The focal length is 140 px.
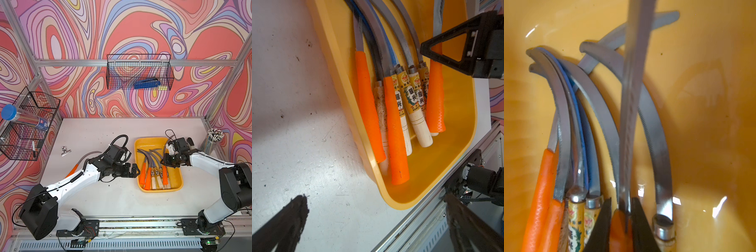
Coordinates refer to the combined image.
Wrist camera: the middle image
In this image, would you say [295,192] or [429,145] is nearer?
[295,192]

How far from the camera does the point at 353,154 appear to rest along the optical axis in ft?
0.70

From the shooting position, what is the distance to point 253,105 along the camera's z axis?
140 mm

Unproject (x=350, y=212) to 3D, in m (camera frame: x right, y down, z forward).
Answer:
(-0.043, 0.125, 0.216)

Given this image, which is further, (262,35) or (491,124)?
(491,124)

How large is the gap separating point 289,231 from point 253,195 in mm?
108

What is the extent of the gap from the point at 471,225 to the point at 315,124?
0.17 m

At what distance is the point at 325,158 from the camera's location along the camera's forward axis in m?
0.19

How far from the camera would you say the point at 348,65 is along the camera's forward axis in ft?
0.63

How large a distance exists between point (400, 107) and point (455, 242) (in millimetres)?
164

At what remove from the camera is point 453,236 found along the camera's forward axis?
87 mm

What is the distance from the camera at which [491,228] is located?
0.227 feet

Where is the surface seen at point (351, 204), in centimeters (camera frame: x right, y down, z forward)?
(-4.0, 11.3, 21.6)

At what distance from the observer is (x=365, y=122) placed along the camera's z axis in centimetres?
19.0

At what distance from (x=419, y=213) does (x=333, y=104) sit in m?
0.28

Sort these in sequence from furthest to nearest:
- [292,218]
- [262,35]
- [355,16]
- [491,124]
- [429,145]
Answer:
[491,124], [429,145], [355,16], [262,35], [292,218]

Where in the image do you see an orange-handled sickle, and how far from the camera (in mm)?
[435, 96], 241 mm

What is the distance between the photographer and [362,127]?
0.449 feet
